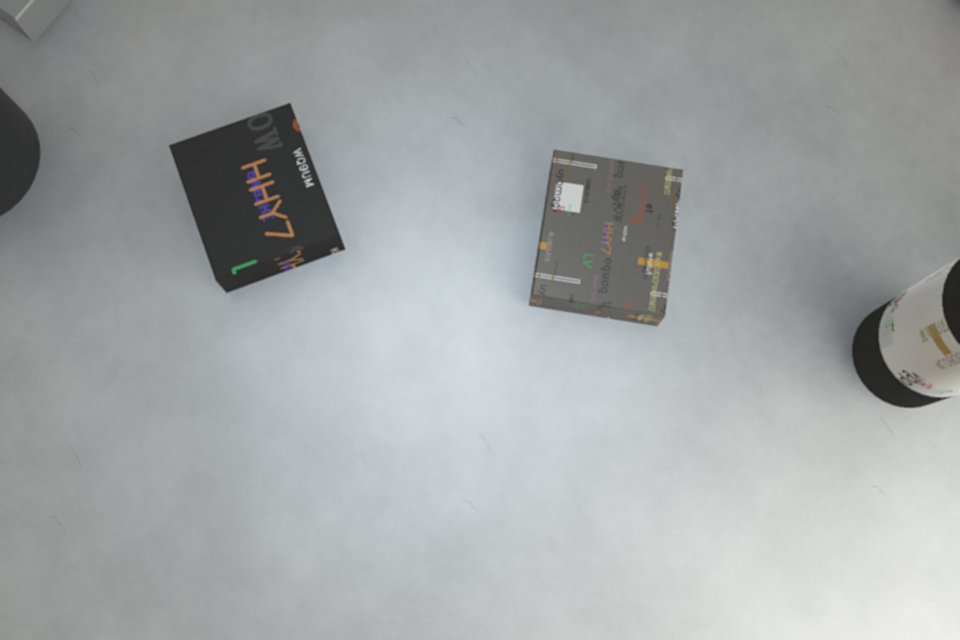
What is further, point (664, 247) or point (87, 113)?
point (87, 113)

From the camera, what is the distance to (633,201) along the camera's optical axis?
58.4cm

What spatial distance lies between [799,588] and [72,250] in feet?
1.452

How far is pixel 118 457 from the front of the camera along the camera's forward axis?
1.884ft

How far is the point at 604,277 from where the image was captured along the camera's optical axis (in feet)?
1.884

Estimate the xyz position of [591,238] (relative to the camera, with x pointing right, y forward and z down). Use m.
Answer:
(0.061, 0.579, -0.045)

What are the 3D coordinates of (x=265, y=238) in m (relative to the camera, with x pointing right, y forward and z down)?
(-0.116, 0.574, -0.044)

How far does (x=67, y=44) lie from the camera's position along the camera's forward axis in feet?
2.062

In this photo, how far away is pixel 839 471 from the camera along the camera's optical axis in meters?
0.578

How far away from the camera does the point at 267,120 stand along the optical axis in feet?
1.933

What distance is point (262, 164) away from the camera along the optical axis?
58.3 centimetres

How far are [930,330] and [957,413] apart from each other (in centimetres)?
11.6

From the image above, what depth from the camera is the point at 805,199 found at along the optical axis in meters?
0.613

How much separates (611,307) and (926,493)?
0.200 meters

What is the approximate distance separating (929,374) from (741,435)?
10.6 centimetres

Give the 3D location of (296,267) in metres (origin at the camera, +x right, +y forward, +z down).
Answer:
(-0.104, 0.599, -0.030)

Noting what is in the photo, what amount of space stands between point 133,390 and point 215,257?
88 mm

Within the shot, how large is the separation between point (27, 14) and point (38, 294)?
162mm

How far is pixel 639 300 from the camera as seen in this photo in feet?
1.875
